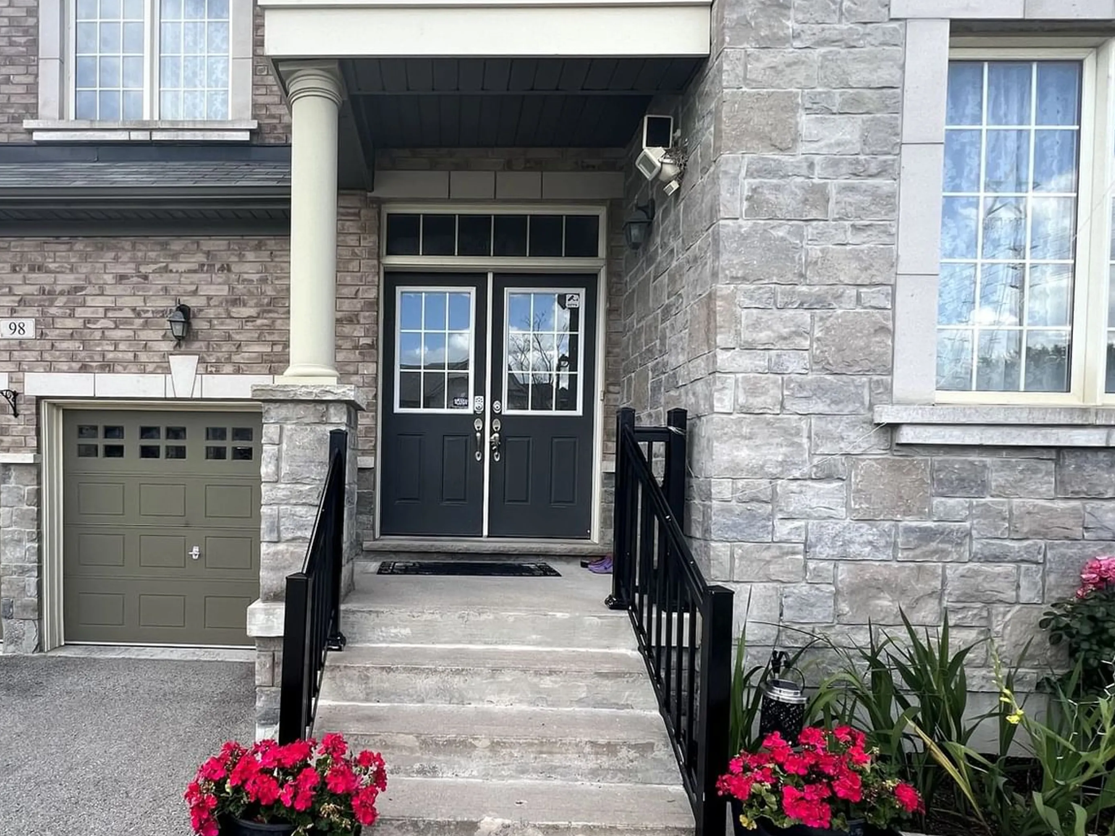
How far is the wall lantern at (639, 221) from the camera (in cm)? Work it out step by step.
Endpoints: (648, 199), (636, 250)
True size ≈ 30.2 cm
Size in pixels = sqrt((648 - 636)^2 + (250 - 199)^2) = 52 px
Focal length ≈ 770 px
Depth = focal length * true size / size in pixels = 770 * 30.2 / 52 = 447.2 cm
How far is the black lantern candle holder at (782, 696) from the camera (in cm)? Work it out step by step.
Endpoints: (788, 652), (781, 734)
True size ≈ 28.4 cm
Size in pixels = sqrt((788 - 781)^2 + (734 - 652)^2) = 82 px
Depth = focal length * true size / size in pixels = 770 * 28.4 / 82 = 266.7 cm
